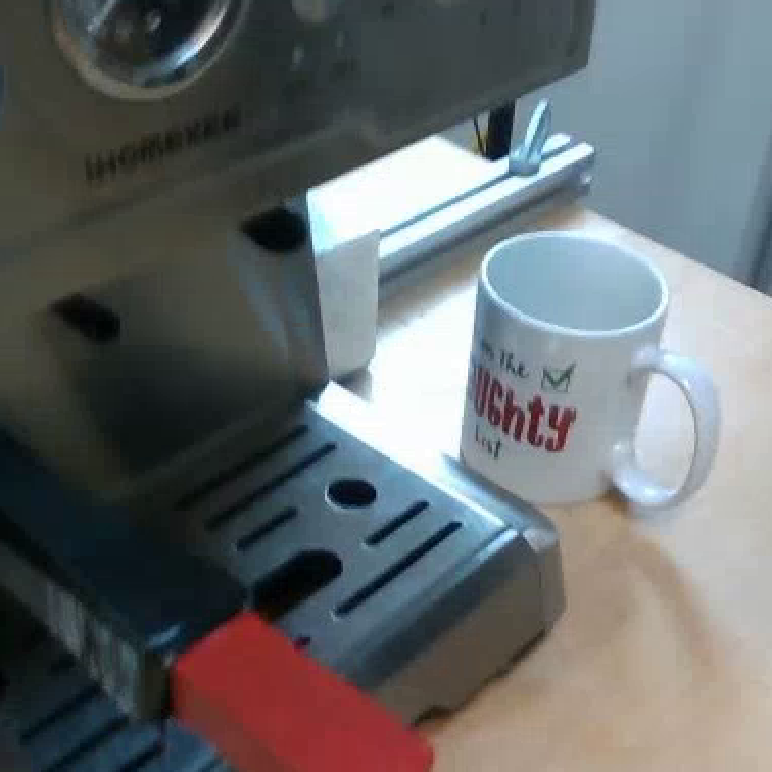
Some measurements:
Question: Quick check: width of the white mug at (566, 358)?
Answer: about 10.3 cm

Question: Of the white mug at (566, 358) and the espresso machine at (84, 448), which has the smaller depth?
Answer: the espresso machine

Question: How far back from the lens is the red block at (344, 766)?
Answer: about 20.4 cm

